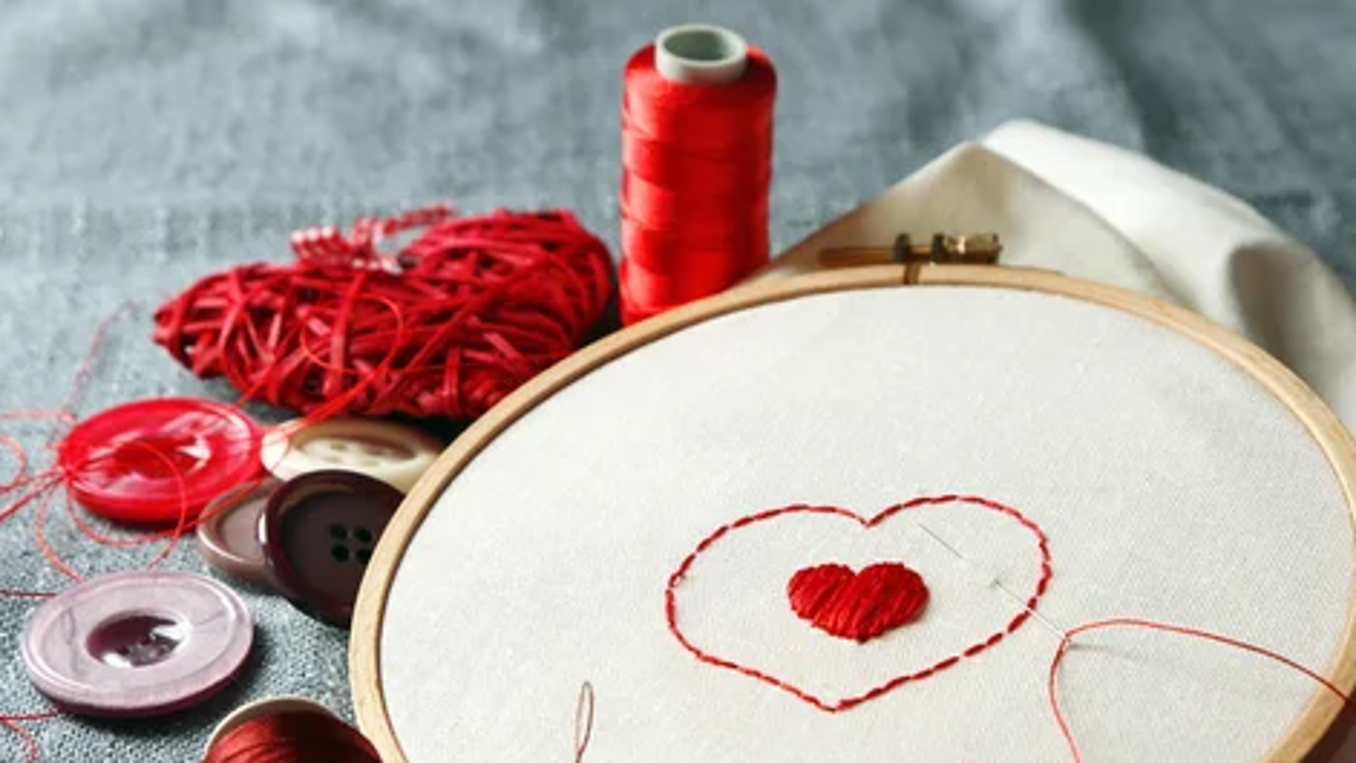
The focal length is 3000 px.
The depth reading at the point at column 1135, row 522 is 19.5 in.
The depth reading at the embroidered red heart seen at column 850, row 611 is 19.1 in.
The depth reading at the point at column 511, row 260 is 24.3 in.
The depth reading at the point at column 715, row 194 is 23.3 in.
